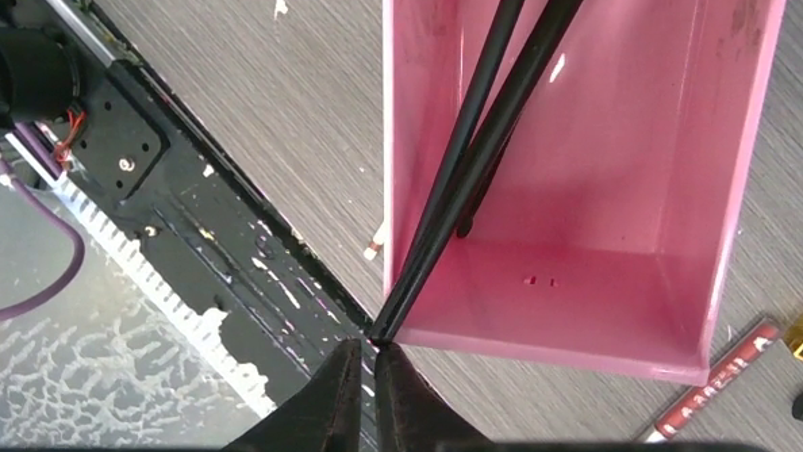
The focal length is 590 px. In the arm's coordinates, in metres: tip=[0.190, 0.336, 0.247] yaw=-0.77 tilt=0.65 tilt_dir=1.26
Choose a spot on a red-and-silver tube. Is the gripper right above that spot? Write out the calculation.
Red-and-silver tube: at (764, 333)
Going straight down, the gripper lands at: (491, 201)
Error right in the image ≈ 0.158 m
Error up in the image ≈ -0.064 m
Image right, in the arm's axes = (cos(yaw), sin(yaw)) = (cos(-0.77), sin(-0.77)) = (0.718, -0.696)
Image up, in the arm's axes = (-sin(yaw), cos(yaw)) = (0.696, 0.718)
Move = error right × image right + error up × image up = 0.158 × (0.718, -0.696) + (-0.064) × (0.696, 0.718) = (0.069, -0.156) m
Goal = tip + move = (0.190, 0.336) + (0.069, -0.156) = (0.259, 0.180) m
Length of the move = √(0.069² + (-0.156)²) = 0.171 m
Lined up (within 0.02 m)? 0.171 ≥ 0.02, so no
